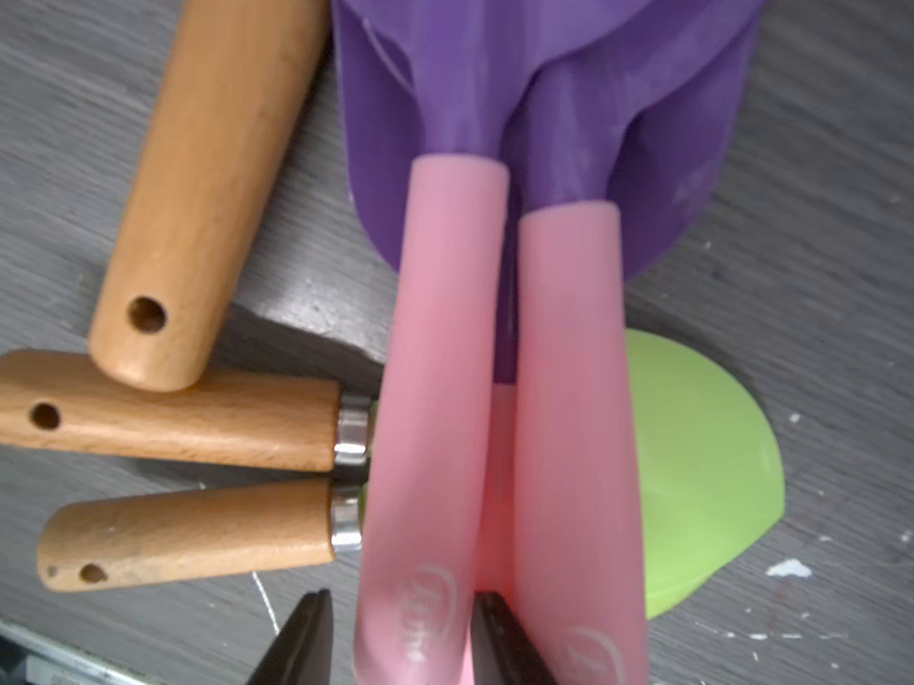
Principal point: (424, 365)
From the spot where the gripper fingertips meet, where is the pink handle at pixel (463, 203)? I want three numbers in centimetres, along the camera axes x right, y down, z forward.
(0.8, -7.5, -2.6)
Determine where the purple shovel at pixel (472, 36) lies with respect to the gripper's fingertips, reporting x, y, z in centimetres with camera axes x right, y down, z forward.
(0.9, -9.9, -2.8)
